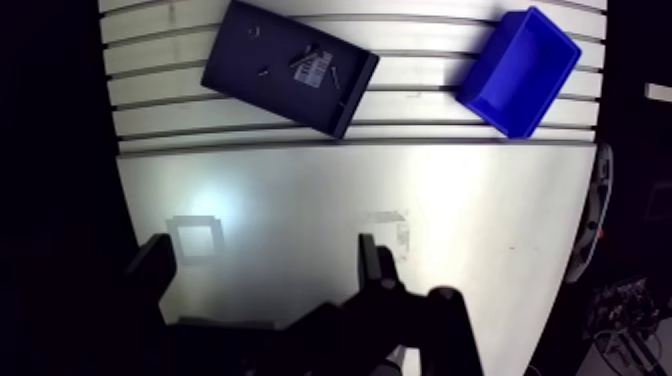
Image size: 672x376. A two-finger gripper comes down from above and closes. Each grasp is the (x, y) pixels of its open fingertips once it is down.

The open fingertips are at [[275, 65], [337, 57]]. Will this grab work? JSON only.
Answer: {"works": true}

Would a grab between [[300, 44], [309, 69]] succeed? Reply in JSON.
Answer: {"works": true}

